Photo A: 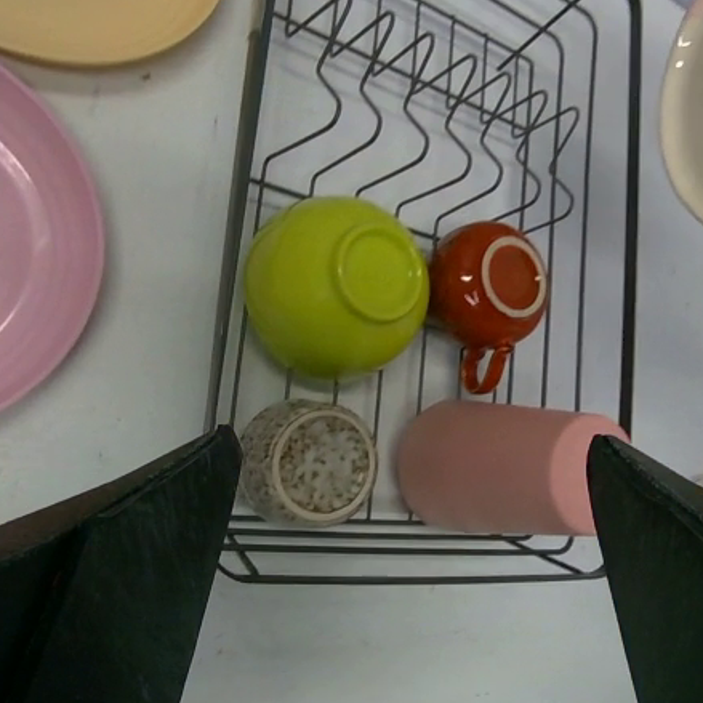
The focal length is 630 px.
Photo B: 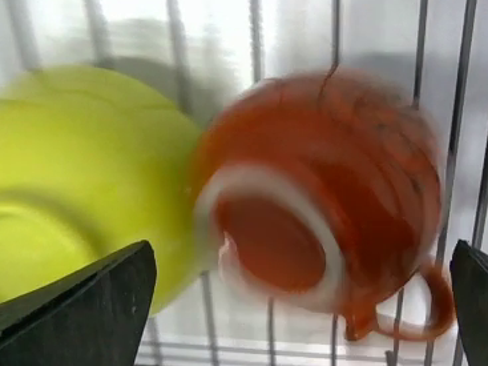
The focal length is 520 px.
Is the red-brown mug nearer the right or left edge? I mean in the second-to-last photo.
right
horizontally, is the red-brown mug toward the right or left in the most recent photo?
right
